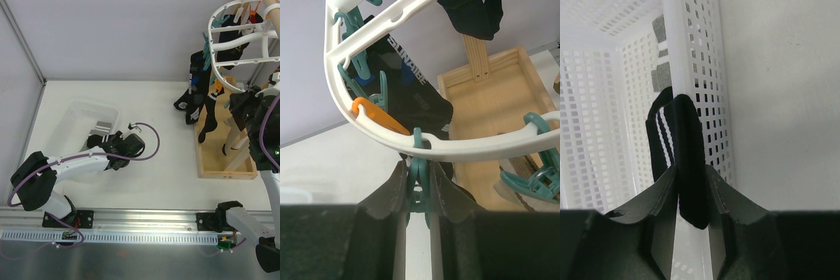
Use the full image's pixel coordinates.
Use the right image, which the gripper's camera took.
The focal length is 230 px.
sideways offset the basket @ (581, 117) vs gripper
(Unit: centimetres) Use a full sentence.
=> The sideways correction needed to align the end effector with the basket @ (581, 117) is 14.9 centimetres to the left.
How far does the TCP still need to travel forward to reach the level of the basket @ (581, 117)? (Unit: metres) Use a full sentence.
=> The along-axis distance from the fingertips to the basket @ (581, 117) works out to 0.139 metres.
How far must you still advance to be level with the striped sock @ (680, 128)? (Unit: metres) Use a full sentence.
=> Counting only the direction the gripper points, the striped sock @ (680, 128) is ahead of the jaw tips by 0.013 metres.
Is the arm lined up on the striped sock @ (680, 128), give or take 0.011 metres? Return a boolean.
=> false
